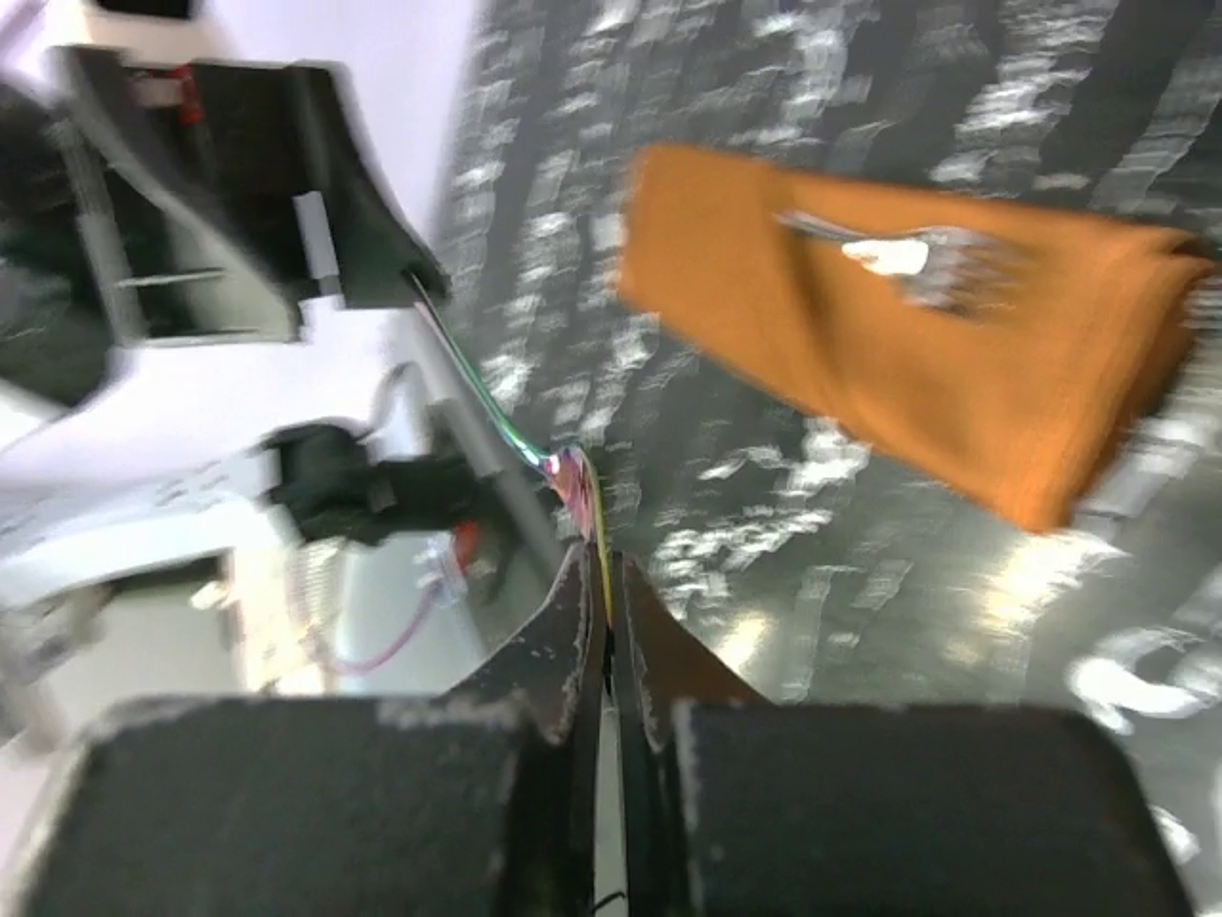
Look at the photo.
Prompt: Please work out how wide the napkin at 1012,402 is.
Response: 9.0 centimetres

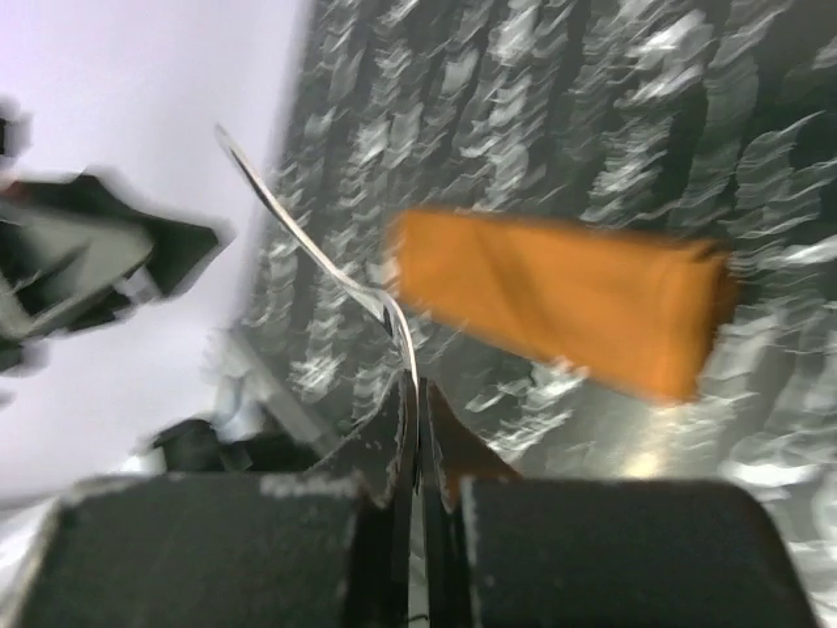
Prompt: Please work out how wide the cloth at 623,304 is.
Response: 9.2 centimetres

